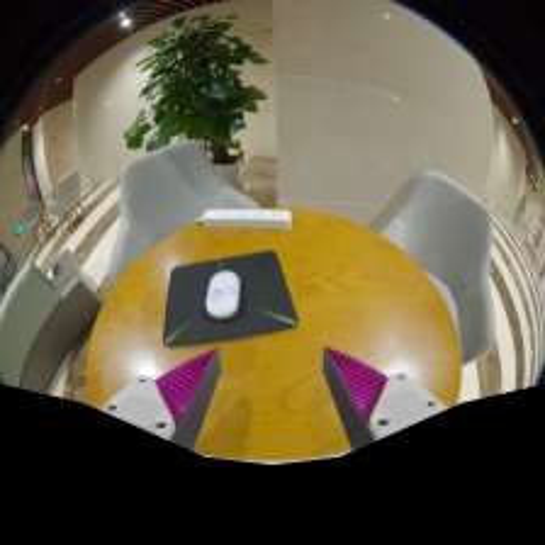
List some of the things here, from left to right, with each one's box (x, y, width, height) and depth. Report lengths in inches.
- gray chair: [107, 141, 151, 141], 37.3 in
- black mouse pad: [163, 251, 134, 94], 15.7 in
- white power strip: [197, 209, 95, 22], 21.5 in
- white computer mouse: [204, 270, 37, 49], 15.2 in

